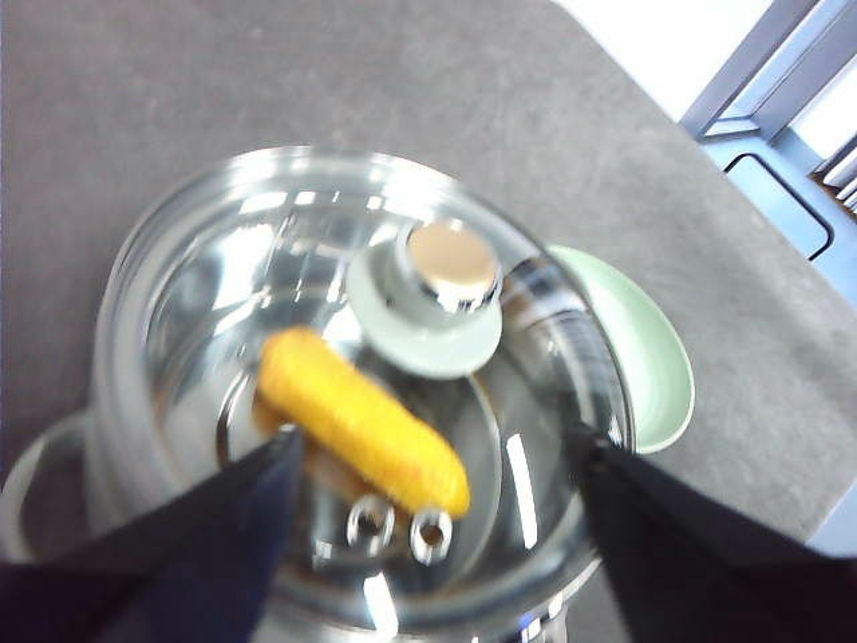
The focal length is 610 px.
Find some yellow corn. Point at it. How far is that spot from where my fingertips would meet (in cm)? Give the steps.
Where the fingertips would meet: pixel (438, 445), depth ≈ 13.3 cm
Yellow corn: pixel (363, 422), depth ≈ 28.5 cm
Forward = object depth - fingertip depth = 28.5 - 13.3 = 15.2 cm
Right of the fingertips ≈ -3.5 cm
Down from the fingertips ≈ 2.0 cm
Distance = sqrt(forward^2 + right^2 + down^2) = sqrt(15.2^2 + (-3.5)^2 + 2.0^2) = 15.7 cm
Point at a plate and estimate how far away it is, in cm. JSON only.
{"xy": [656, 363], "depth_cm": 54.9}
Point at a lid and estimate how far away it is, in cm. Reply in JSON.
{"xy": [256, 256], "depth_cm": 30.7}
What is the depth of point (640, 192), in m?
0.735
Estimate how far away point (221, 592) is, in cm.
9.3
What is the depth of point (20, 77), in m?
0.463
